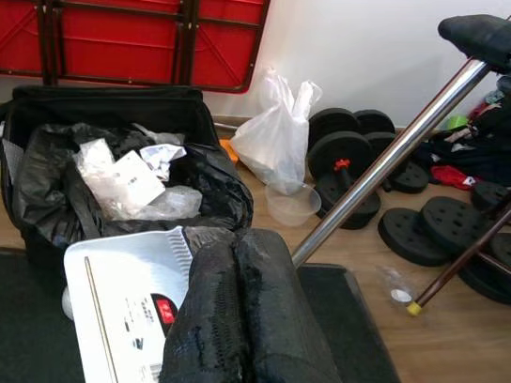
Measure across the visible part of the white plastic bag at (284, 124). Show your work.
Actual span: about 34.8 cm
Edge pixels: (258, 178), (306, 81)
Span in the image = sqrt((306 - 258)^2 + (178 - 81)^2) = 108 px
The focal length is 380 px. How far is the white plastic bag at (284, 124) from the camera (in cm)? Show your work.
Depth = focal length * actual span / span in the image = 380 * 34.8 / 108 = 122.4 cm
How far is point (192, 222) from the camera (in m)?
0.795
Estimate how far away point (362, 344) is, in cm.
86.8
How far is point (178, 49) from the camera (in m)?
1.156
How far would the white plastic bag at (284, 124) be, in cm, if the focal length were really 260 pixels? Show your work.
Depth = focal length * actual span / span in the image = 260 * 34.8 / 108 = 83.8 cm
